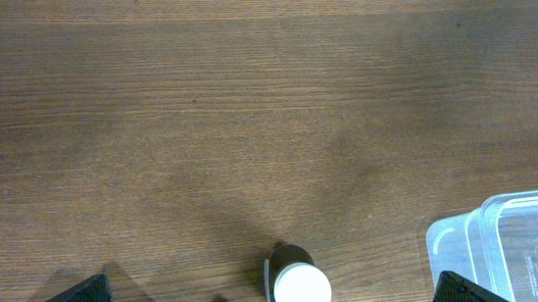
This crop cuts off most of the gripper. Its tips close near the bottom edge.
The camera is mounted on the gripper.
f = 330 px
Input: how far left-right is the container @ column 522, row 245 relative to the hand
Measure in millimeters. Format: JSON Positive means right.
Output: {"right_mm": 231}
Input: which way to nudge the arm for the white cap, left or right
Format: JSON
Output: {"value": "right"}
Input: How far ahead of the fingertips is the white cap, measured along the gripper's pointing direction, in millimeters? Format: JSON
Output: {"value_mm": 63}
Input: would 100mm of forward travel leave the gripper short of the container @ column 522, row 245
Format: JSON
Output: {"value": true}
